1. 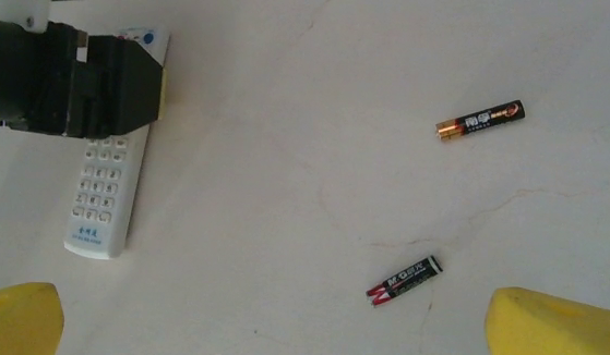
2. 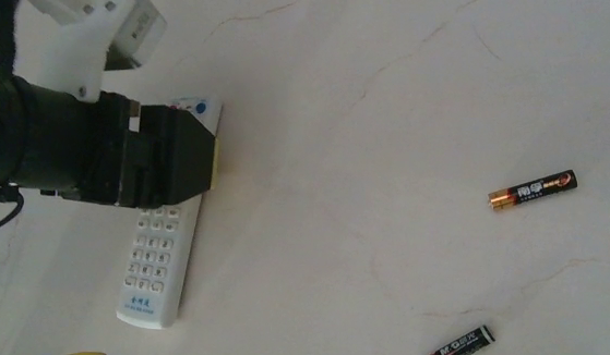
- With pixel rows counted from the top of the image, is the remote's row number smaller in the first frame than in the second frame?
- yes
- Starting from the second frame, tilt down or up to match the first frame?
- down
